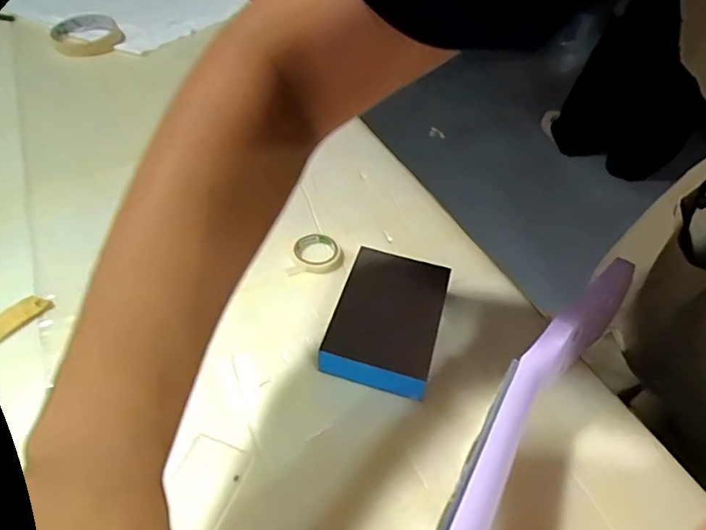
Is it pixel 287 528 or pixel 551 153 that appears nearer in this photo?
pixel 287 528

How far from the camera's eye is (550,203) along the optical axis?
1.81 meters

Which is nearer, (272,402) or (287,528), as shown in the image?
(287,528)

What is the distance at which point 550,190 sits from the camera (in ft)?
5.90

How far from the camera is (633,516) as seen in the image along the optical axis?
27.4 centimetres

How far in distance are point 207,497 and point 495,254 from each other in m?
1.69

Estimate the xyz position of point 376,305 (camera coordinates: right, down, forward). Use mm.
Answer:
(16, 28, 344)

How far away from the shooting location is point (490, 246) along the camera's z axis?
1817mm

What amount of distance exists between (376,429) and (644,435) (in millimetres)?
163

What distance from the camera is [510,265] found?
6.063 ft

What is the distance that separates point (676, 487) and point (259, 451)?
0.24 metres

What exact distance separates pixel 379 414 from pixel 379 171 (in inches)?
9.93

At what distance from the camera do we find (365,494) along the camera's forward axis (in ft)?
0.91

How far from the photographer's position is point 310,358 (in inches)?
13.20

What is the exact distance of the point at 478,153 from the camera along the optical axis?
166.2cm

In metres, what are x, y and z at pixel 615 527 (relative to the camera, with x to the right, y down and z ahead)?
(0.142, 0.142, 0.271)

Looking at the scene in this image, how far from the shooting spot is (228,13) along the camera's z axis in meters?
0.78

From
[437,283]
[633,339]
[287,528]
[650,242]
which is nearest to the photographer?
[287,528]

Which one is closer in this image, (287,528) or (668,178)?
(287,528)

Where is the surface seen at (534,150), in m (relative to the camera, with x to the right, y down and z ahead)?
(0.626, -0.397, 1.738)

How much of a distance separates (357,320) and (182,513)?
0.15 metres

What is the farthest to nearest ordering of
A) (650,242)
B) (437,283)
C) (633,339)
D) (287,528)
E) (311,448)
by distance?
1. (650,242)
2. (633,339)
3. (437,283)
4. (311,448)
5. (287,528)

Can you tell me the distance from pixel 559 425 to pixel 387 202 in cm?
22.8
